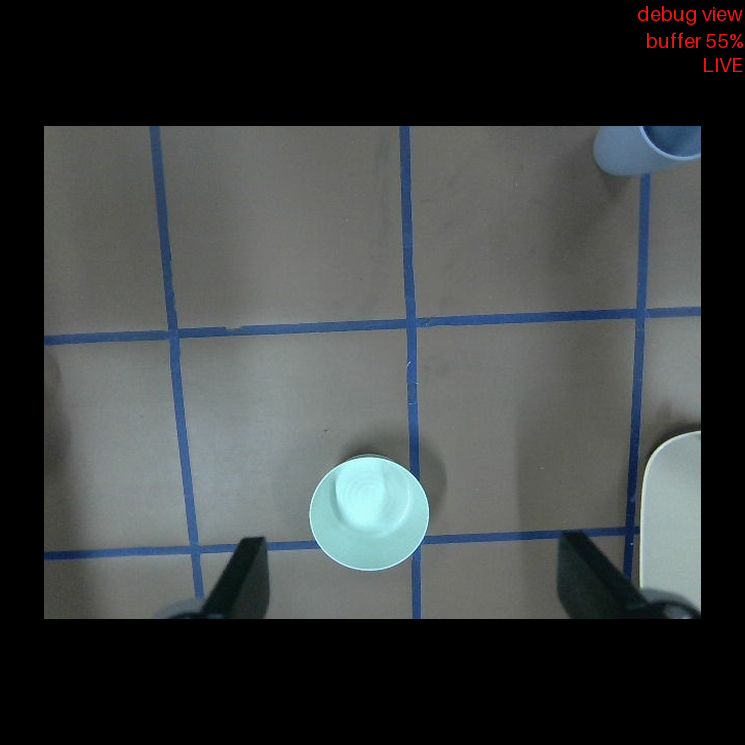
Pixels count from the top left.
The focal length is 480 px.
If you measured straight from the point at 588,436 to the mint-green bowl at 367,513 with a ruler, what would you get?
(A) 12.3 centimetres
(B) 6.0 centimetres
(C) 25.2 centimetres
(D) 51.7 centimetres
C
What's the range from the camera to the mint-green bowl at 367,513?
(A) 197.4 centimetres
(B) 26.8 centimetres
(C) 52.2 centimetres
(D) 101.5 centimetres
C
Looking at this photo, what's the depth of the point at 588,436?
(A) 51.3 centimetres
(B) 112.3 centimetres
A
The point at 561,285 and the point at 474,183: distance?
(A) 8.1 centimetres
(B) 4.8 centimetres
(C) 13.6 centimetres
C
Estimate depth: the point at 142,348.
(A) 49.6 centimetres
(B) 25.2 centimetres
A
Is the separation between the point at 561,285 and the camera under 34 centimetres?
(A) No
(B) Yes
A
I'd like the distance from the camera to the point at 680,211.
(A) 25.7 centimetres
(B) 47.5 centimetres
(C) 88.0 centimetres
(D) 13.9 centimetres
B
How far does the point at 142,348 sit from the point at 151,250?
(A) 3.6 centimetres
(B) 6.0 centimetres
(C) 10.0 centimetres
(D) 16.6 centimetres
C
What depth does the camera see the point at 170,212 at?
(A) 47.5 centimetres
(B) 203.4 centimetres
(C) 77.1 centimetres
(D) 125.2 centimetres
A
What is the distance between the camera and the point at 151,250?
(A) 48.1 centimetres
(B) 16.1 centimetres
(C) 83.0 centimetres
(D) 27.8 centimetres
A
